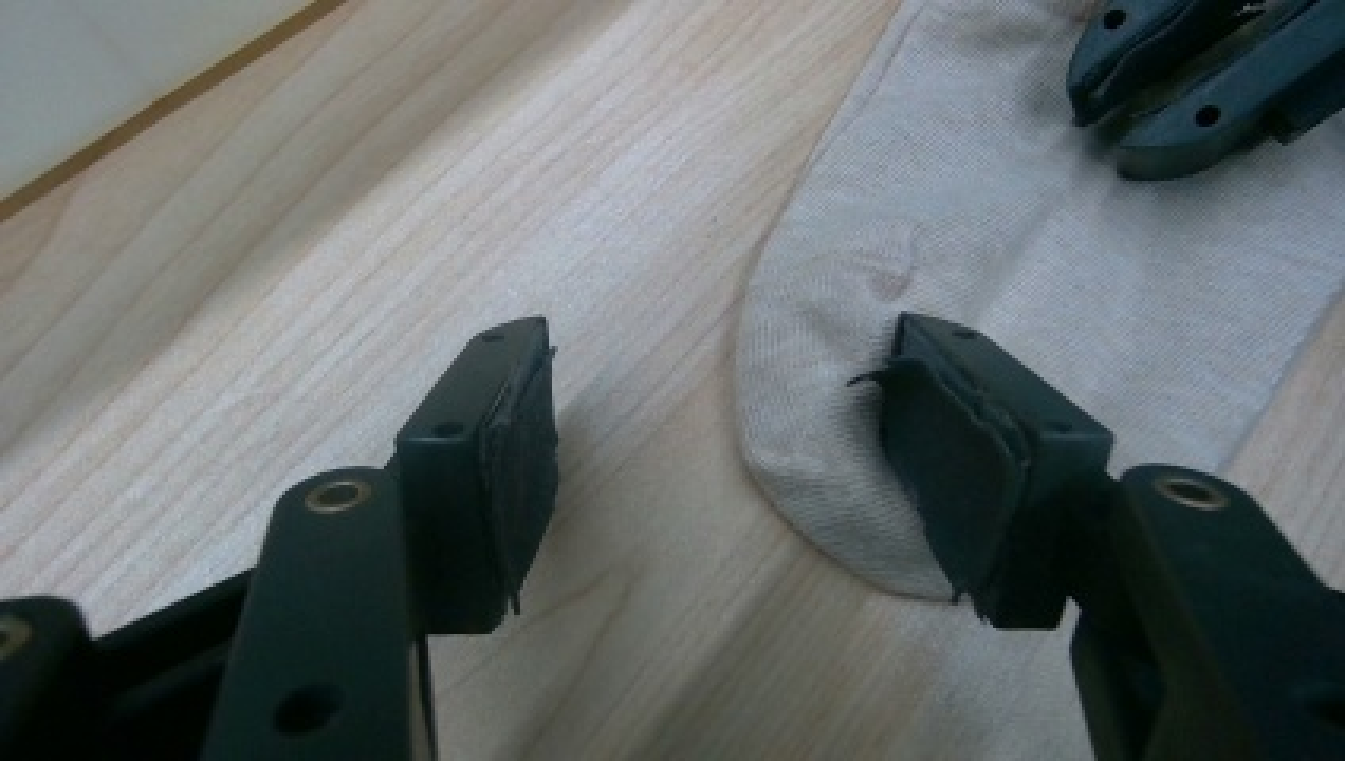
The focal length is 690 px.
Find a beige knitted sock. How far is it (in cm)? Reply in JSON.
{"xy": [1149, 286], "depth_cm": 11.7}
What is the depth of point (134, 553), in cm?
10.1
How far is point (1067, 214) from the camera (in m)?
0.116
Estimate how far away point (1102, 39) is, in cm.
11.4
